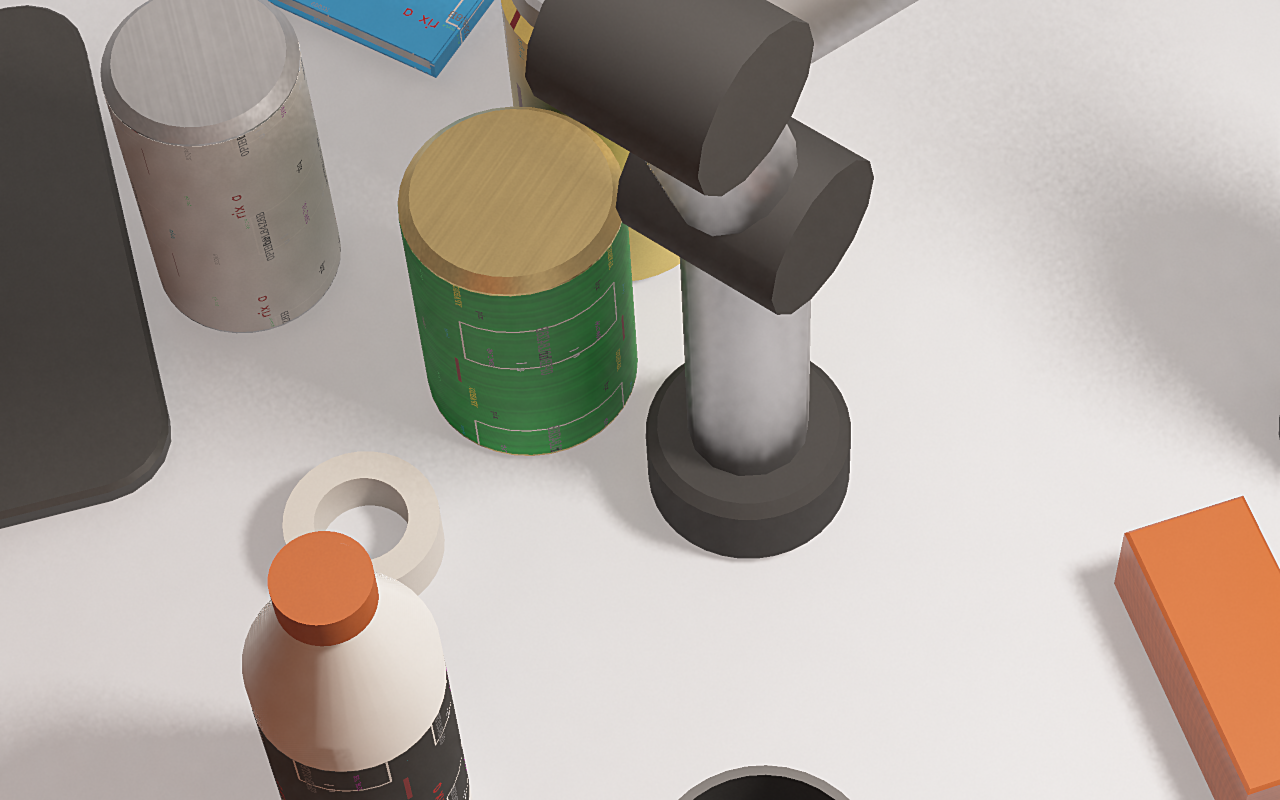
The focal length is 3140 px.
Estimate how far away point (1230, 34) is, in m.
1.173
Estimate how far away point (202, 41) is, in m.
1.035
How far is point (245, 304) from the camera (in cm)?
109.9
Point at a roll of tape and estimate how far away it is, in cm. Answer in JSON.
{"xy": [374, 488], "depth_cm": 107.1}
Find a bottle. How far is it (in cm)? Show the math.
Pixel: (350, 681)
Edge pixels: (247, 694), (443, 655)
Size in the image = √((443 − 247)² + (694 − 655)²) = 200 px
True size ≈ 5.8 cm
Distance from the camera = focal length × true size / size in the image = 3140 × 5.8 / 200 = 91.1 cm
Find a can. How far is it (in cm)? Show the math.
Pixel: (520, 279)
Edge pixels: (412, 295), (630, 267)
Size in the image = √((630 − 412)² + (295 − 267)²) = 220 px
True size ≈ 7.2 cm
Distance from the camera = focal length × true size / size in the image = 3140 × 7.2 / 220 = 102.8 cm
